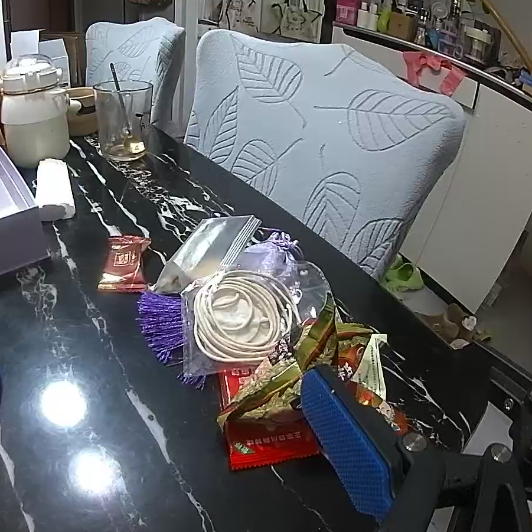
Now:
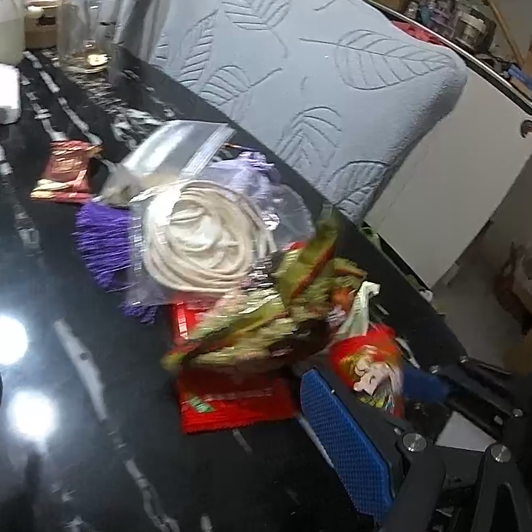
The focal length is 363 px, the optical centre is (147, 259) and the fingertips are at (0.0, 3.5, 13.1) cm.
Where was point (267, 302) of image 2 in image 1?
[290, 368]
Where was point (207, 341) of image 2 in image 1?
[246, 401]
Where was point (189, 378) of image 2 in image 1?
[234, 429]
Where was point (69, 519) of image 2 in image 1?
out of view
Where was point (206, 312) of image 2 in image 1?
[246, 376]
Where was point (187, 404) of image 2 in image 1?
[233, 448]
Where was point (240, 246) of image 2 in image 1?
[270, 321]
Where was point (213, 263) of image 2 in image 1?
[249, 338]
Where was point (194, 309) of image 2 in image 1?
[237, 375]
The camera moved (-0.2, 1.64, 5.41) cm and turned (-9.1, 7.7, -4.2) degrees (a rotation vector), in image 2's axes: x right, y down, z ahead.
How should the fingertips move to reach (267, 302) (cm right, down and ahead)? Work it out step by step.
Match in image 1: (290, 368)
Lens distortion: too large to triangulate
Depth ~ 14.5 cm
Right of the camera ~ 5.0 cm
Down from the camera ~ 1.8 cm
From the fingertips = (right, down, depth) - fingertips = (5.0, 1.8, 14.5) - (0.0, 3.5, 13.1) = (5.0, -1.7, 1.4) cm
If I closed now, would that point be between the fingertips? no
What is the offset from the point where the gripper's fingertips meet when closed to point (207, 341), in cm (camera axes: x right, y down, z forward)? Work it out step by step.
Match in image 1: (246, 401)
Lens distortion: too large to triangulate
Depth ~ 15.1 cm
Right of the camera = (x - centre x) * depth / focal length = (207 - 147) * 15.1 / 363 = 2.5 cm
Down from the camera = (y - centre y) * depth / focal length = (341 - 259) * 15.1 / 363 = 3.4 cm
From the fingertips = (right, down, depth) - fingertips = (2.5, 3.4, 15.1) - (0.0, 3.5, 13.1) = (2.5, -0.1, 2.0) cm
If I closed now, would that point be between the fingertips? no
